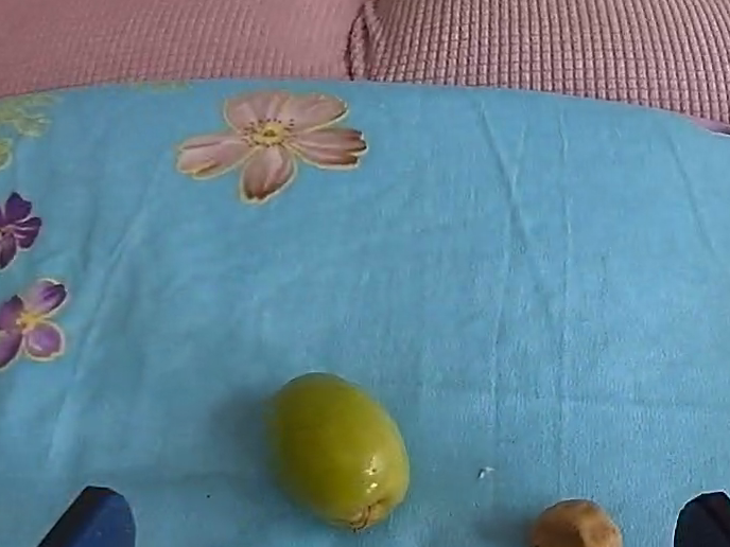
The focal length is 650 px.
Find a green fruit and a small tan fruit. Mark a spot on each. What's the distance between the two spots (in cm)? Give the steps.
Green fruit: at (335, 453), depth ≈ 18.0 cm
Small tan fruit: at (576, 539), depth ≈ 17.1 cm
Difference in the image plane ≈ 7.2 cm
Depth difference = 18.0 − 17.1 = 0.9 cm
Straight-line distance = √(difference in the image plane² + depth difference²) = √(7.2² + 0.9²) = 7.3 cm
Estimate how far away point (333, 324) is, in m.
0.24
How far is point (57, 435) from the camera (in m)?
0.20
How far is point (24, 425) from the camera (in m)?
0.21
